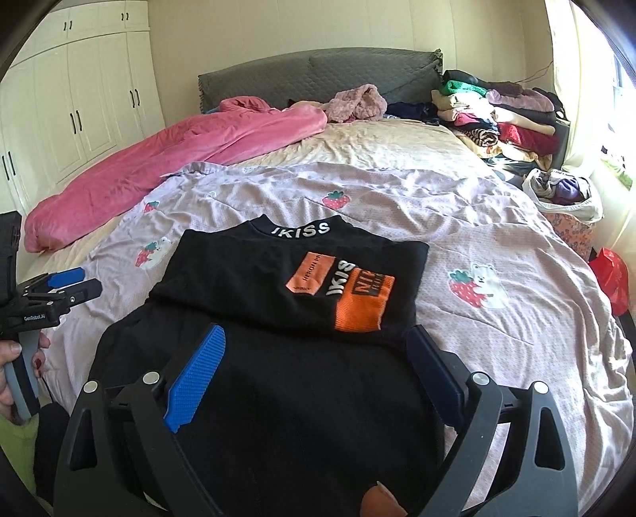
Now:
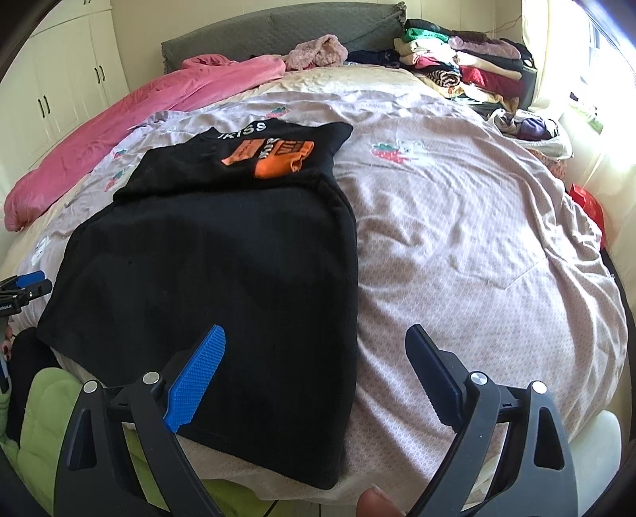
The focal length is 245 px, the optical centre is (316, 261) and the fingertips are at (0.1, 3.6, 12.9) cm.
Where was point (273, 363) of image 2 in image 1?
out of view
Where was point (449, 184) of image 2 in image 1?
[521, 335]
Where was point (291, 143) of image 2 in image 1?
[369, 276]
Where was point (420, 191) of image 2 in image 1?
[498, 354]
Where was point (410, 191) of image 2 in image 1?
[490, 357]
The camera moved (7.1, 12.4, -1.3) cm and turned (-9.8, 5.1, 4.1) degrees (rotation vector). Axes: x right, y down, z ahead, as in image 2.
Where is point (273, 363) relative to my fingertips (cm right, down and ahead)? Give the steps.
Same point in image 1: out of view, so can't triangulate
Depth by eye ≈ 14.6 cm
Right of the camera ≈ -2.8 cm
Down from the camera ≈ 6.6 cm
From the fingertips = (right, down, depth) − fingertips = (-2.8, 6.6, 14.6) − (0.1, 3.6, 12.9) = (-2.9, 3.0, 1.7) cm
If I closed now, would that point be between the fingertips? no
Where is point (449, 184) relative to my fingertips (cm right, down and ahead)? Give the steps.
Same point in image 1: (521, 335)
Lens distortion: too large to triangulate
Depth by eye ≈ 24.8 cm
Right of the camera ≈ 15.8 cm
Down from the camera ≈ -9.1 cm
From the fingertips = (right, down, depth) − fingertips = (15.8, -9.1, 24.8) − (0.1, 3.6, 12.9) = (15.7, -12.7, 11.9) cm
If I closed now, would that point be between the fingertips? no
